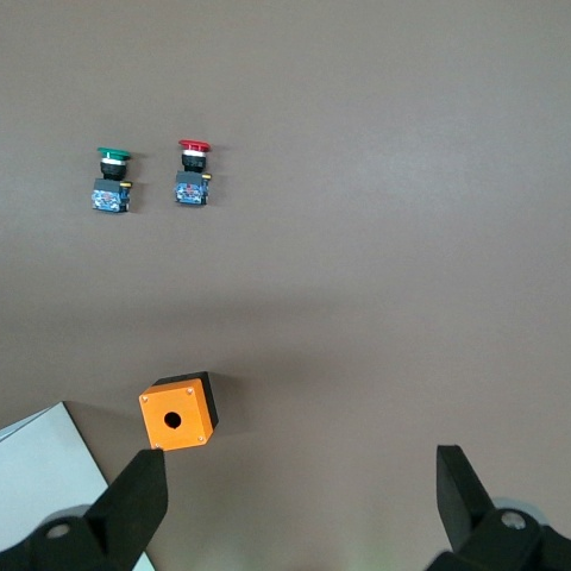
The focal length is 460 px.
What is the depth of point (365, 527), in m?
0.67
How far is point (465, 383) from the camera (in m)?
0.63
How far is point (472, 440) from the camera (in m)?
0.65
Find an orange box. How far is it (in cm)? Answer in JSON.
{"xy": [180, 415], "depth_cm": 58.0}
